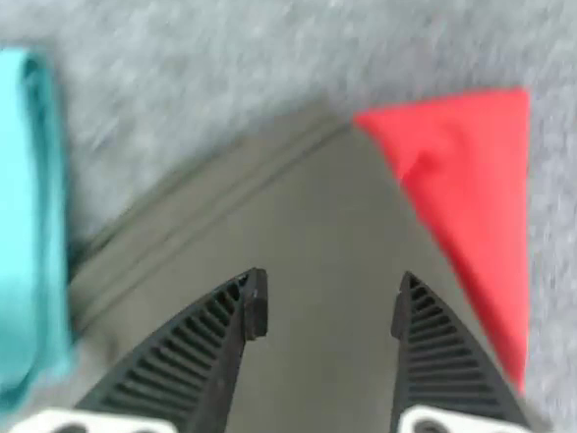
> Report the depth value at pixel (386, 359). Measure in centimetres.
Approx. 21.2 centimetres.
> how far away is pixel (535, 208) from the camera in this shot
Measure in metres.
Approx. 0.228 metres.
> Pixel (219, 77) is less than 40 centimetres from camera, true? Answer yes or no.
Yes.
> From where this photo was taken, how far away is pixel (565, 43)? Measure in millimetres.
Approx. 217 millimetres.
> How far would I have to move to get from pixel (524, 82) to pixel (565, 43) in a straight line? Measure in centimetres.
Approx. 2.9 centimetres.
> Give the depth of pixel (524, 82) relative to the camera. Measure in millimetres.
Approx. 218 millimetres.
